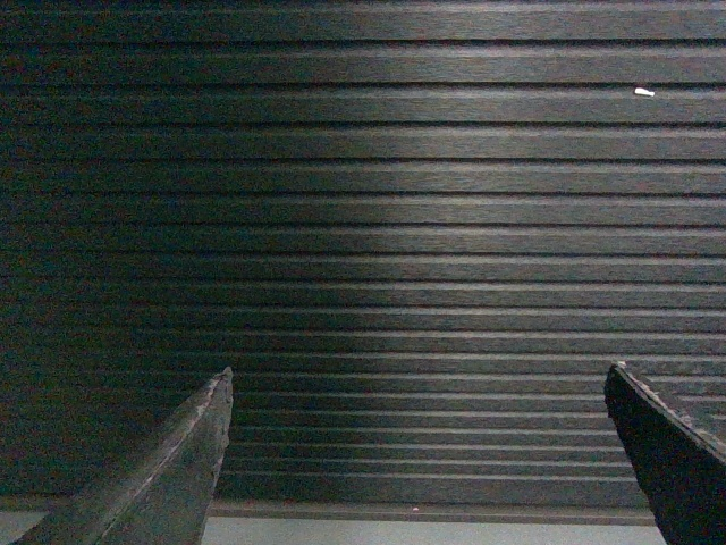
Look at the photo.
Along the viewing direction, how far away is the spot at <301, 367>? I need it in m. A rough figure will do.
0.39 m.
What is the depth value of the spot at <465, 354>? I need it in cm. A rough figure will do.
38 cm.
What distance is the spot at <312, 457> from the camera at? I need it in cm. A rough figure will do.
44 cm.
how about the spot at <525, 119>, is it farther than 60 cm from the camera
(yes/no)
No.
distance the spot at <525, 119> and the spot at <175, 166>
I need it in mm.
231 mm.
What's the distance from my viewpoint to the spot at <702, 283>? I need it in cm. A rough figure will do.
34 cm.
